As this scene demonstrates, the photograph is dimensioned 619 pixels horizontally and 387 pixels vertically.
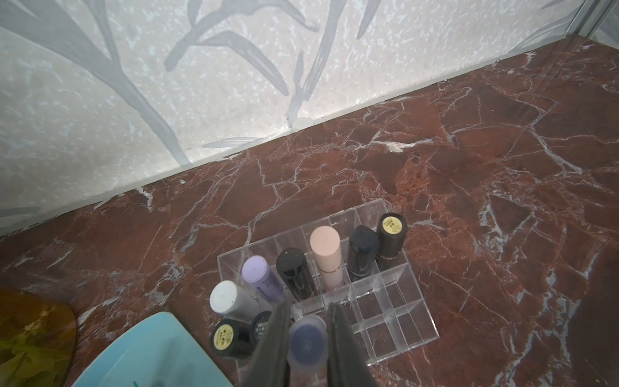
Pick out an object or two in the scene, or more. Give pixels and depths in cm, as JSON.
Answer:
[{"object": "organizer", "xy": [398, 322], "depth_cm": 19.4}]

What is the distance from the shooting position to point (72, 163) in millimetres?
333

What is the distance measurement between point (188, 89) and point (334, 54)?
8.95 inches

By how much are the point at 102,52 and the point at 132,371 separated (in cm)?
32.9

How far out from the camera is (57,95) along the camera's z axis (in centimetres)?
27.2

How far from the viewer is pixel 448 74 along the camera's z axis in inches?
15.93

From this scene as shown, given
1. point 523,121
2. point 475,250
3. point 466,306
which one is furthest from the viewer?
point 523,121

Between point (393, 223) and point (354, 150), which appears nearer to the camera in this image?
point (393, 223)

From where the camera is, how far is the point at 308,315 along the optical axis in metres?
0.083

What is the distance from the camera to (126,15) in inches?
9.61

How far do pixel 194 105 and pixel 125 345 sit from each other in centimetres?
29.1

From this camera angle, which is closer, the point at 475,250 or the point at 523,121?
the point at 475,250

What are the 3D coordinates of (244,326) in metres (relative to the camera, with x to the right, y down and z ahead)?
(-0.041, 0.080, 0.139)

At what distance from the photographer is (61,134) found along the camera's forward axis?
30.3cm

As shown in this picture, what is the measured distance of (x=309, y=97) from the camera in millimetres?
381

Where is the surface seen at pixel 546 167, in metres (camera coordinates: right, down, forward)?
(0.291, -0.028, 0.263)

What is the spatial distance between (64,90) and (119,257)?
0.208 metres

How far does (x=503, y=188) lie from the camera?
25.5 cm
